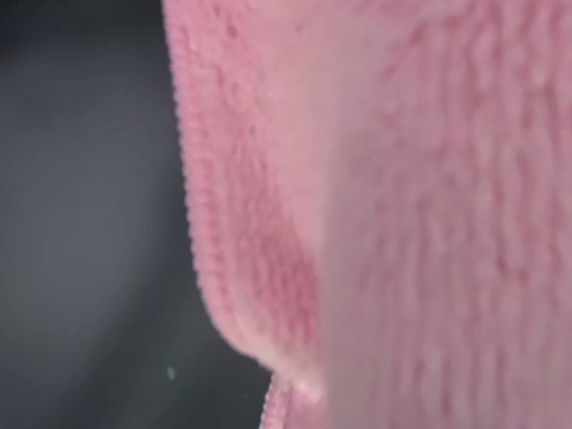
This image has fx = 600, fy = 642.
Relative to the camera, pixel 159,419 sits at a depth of 200 millimetres.
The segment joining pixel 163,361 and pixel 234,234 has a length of 84 millimetres.
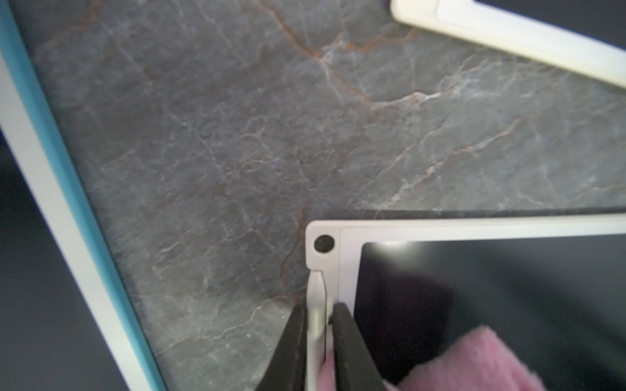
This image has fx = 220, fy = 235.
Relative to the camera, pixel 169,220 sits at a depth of 81 millimetres.
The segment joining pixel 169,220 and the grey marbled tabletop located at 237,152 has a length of 36 millimetres.
